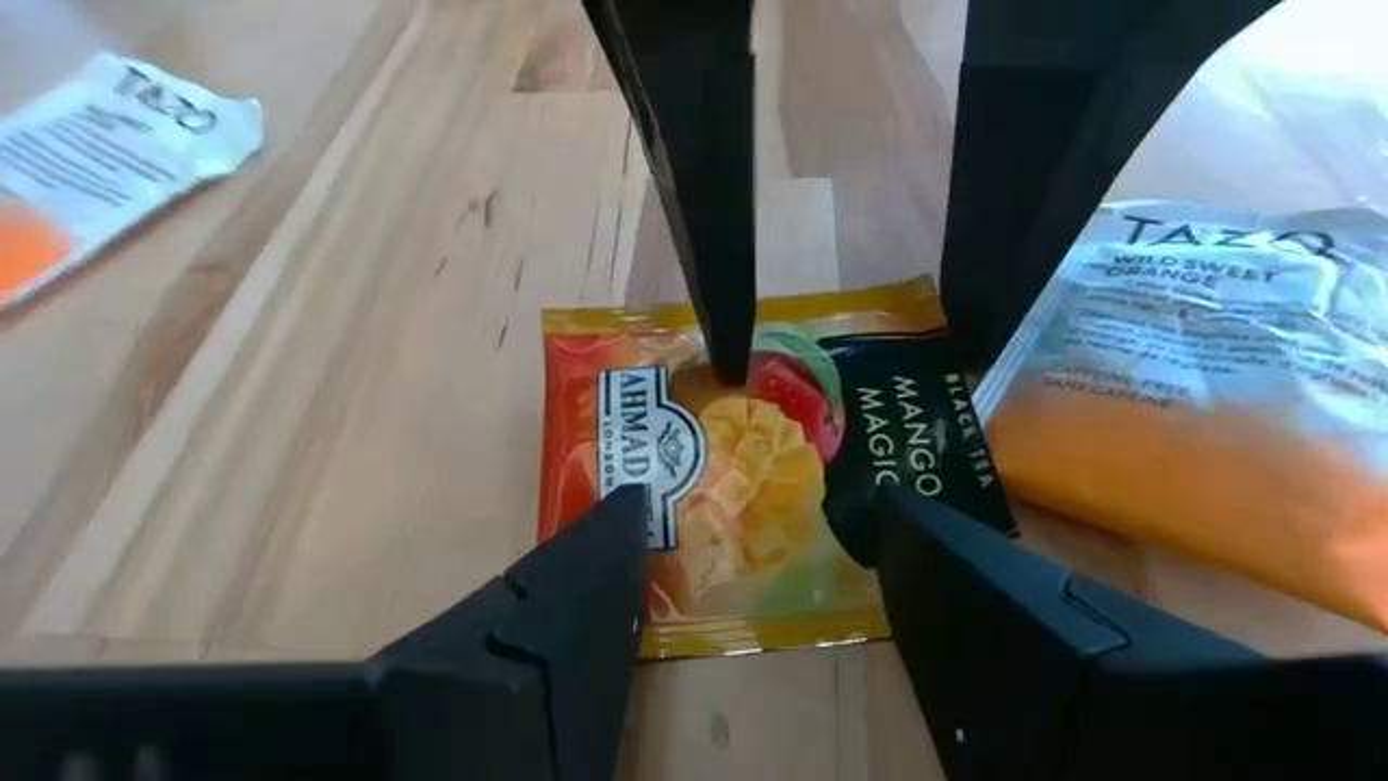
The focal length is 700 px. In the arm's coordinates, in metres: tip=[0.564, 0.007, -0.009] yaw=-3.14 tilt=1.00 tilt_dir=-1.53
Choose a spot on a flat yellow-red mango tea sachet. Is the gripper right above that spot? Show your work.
Flat yellow-red mango tea sachet: pixel (747, 469)
Spot straight below the gripper: (773, 511)
Offset right in the picture ≈ -0.004 m
Offset up in the picture ≈ 0.002 m
Picture right, in the arm's axes = (cos(yaw), sin(yaw)) = (cos(-3.14), sin(-3.14)) = (-1.000, -0.002)
Picture up, in the arm's axes = (-sin(yaw), cos(yaw)) = (0.002, -1.000)
Move = offset right · picture right + offset up · picture up = -0.004 · (-1.000, -0.002) + 0.002 · (0.002, -1.000) = (0.004, -0.002) m
Target = tip + move = (0.564, 0.007) + (0.004, -0.002) = (0.568, 0.005) m
Length of the move = √(0.004² + (-0.002)²) = 0.004 m
Lined up (within 0.02 m)? 0.004 < 0.02, so yes
